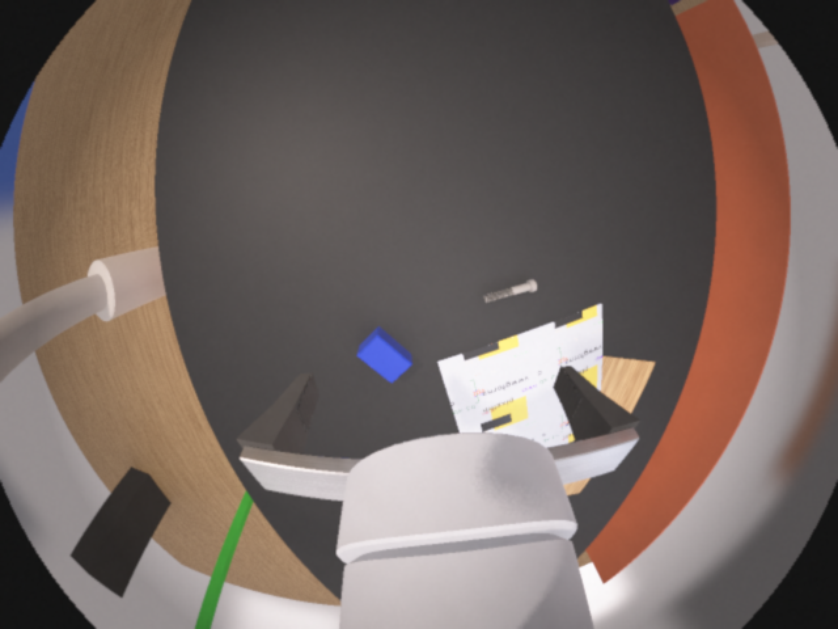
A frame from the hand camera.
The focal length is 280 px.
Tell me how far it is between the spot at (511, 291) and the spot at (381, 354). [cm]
14.0
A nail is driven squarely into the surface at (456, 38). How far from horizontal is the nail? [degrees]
90
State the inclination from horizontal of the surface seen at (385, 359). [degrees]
0
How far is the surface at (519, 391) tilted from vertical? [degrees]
90
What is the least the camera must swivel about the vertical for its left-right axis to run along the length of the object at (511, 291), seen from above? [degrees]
15
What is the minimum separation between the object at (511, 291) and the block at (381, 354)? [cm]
9.2
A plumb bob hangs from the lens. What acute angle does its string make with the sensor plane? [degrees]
72
